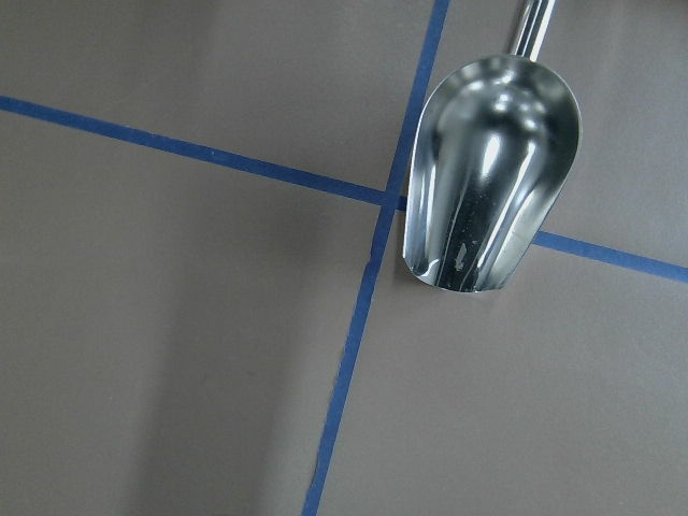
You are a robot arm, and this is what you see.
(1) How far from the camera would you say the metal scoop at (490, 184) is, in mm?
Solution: Its depth is about 306 millimeters.
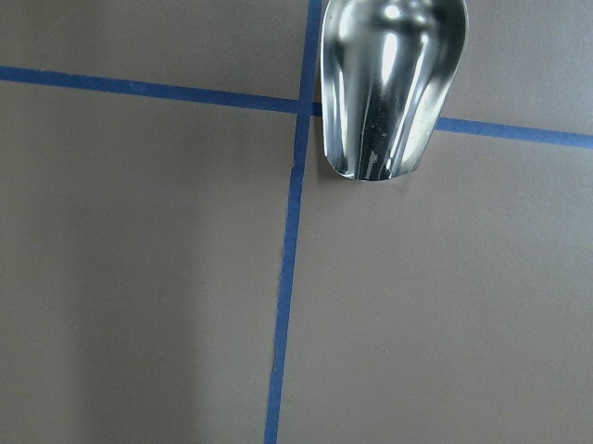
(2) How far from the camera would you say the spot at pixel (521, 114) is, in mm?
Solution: Its depth is about 330 millimeters.
